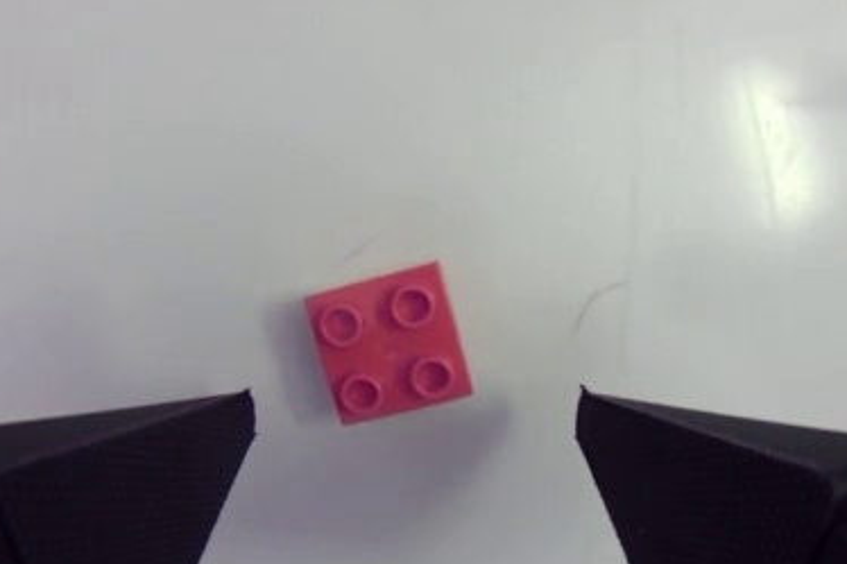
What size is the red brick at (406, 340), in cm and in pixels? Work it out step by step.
True size ≈ 3.3 cm
Endpoints: (321, 364), (456, 327)
Size in pixels = sqrt((456 - 321)^2 + (364 - 327)^2) = 140 px
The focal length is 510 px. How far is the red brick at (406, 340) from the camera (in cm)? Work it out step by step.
Depth = focal length * true size / size in pixels = 510 * 3.3 / 140 = 12.0 cm
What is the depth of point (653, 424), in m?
0.075
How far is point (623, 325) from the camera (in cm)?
13.0
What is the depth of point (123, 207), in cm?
13.6
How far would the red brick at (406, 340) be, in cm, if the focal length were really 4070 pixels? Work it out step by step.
Depth = focal length * true size / size in pixels = 4070 * 3.3 / 140 = 95.9 cm
